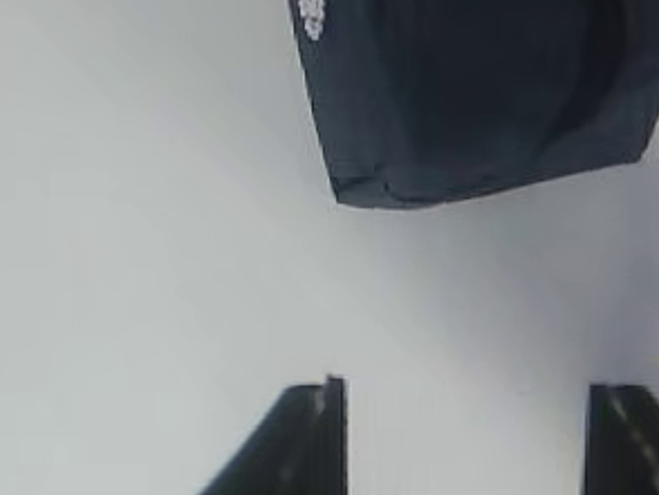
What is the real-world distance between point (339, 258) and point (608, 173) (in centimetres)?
10.9

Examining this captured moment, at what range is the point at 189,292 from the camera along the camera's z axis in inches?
16.48

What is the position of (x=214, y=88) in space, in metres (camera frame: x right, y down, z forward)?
(-0.044, -0.061, 0.426)

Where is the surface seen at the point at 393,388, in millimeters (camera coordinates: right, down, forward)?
(24, 52, 413)

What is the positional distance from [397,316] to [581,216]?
8.1cm

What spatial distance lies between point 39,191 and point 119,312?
0.05 metres

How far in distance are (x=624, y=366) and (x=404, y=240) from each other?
0.10 metres

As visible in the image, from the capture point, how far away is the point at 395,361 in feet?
1.36

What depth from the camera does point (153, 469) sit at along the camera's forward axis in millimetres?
412

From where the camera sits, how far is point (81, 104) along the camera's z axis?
426 mm

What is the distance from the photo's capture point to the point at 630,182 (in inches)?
16.48

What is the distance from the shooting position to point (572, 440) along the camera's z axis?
1.340ft

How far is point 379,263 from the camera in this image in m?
0.42

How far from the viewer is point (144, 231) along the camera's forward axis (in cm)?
42.1

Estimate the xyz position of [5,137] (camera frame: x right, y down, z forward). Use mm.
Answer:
(-120, -41, 426)

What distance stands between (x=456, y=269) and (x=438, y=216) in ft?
0.07

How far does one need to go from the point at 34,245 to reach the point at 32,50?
0.07 meters

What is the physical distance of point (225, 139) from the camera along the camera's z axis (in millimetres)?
424
